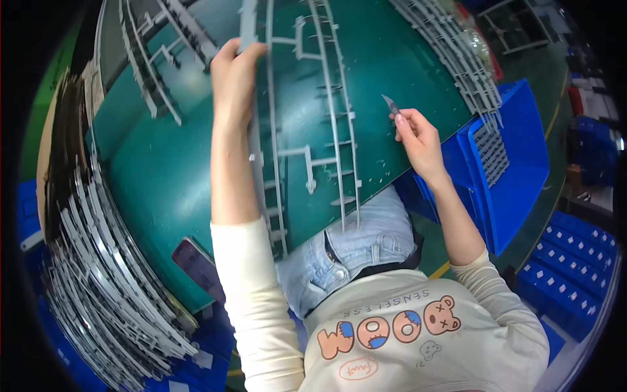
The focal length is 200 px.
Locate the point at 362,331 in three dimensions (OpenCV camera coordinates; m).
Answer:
(0.039, 0.134, 0.170)

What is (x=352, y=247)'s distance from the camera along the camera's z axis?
1.076ft

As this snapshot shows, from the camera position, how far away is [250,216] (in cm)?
21.6

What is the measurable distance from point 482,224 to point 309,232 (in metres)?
0.482

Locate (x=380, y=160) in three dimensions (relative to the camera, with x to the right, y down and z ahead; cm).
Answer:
(9.8, -7.0, 33.7)

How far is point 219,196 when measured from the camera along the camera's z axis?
0.193m

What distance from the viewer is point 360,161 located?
33.5cm

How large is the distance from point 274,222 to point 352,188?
14.2 cm

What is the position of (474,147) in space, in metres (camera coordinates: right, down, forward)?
(0.327, -0.115, 0.334)

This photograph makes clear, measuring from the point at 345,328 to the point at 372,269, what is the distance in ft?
0.472

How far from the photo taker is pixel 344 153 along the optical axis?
1.074ft

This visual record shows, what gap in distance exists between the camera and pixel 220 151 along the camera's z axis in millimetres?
180

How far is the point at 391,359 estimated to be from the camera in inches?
5.31

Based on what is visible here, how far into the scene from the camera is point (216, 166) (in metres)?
0.186

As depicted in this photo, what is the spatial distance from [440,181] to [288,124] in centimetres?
25.7

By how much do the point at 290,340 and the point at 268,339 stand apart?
3.1cm

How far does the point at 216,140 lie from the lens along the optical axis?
0.177 meters
